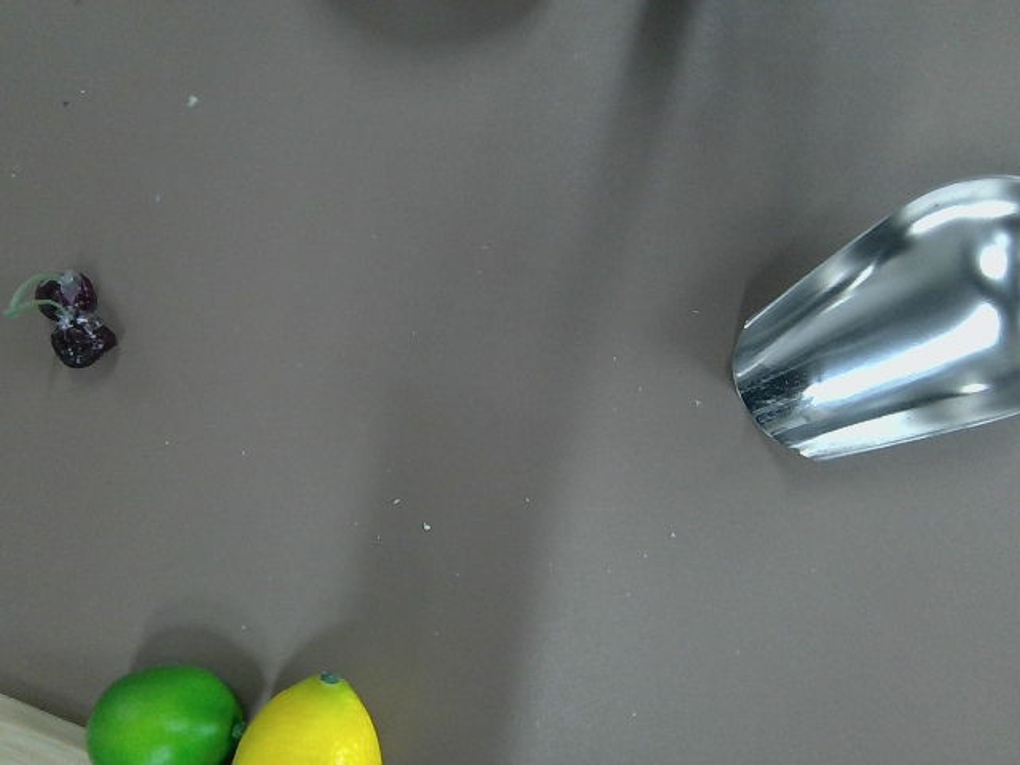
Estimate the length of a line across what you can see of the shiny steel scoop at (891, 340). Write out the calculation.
Actual size ≈ 9.3 cm
Endpoints: (866, 233), (914, 438)
Size in the image = √((914 - 866)² + (438 - 233)²) = 211 px
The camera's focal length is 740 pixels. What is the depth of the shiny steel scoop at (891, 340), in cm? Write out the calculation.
Depth = focal length × actual size / size in the image = 740 × 9.3 / 211 = 32.6 cm
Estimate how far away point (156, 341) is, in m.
0.379
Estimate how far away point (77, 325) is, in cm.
36.4
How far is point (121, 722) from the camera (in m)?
0.330
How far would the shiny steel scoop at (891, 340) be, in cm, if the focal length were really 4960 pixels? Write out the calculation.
Depth = focal length × actual size / size in the image = 4960 × 9.3 / 211 = 218.6 cm
